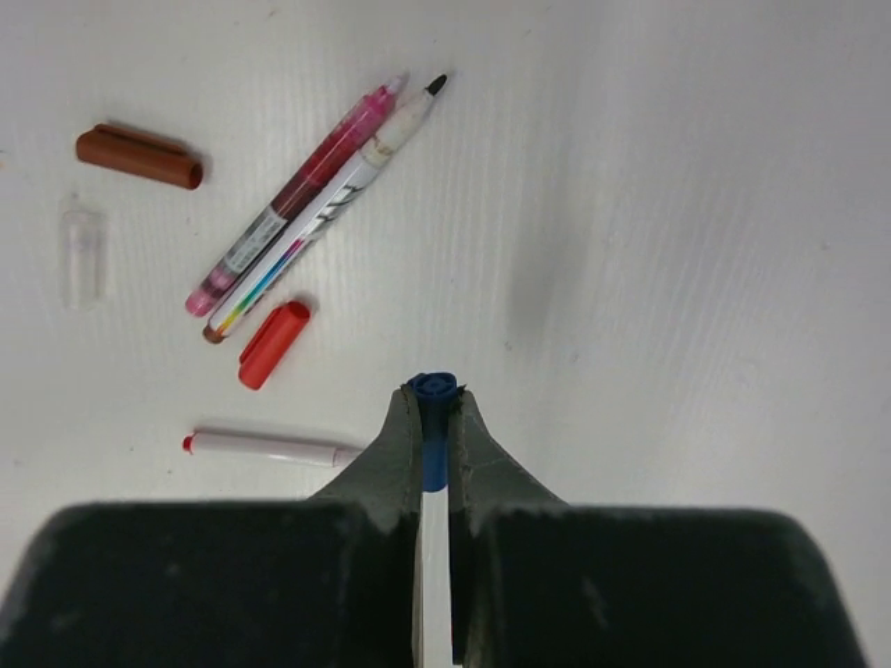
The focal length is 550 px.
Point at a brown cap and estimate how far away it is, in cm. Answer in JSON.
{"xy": [119, 149], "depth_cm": 18.7}
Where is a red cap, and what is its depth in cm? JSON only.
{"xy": [288, 319], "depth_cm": 20.7}
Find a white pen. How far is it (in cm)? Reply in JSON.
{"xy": [364, 167], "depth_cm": 17.9}
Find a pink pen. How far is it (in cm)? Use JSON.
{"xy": [366, 117], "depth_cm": 17.3}
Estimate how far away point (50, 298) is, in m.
0.23
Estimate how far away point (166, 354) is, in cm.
23.3
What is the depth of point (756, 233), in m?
0.18
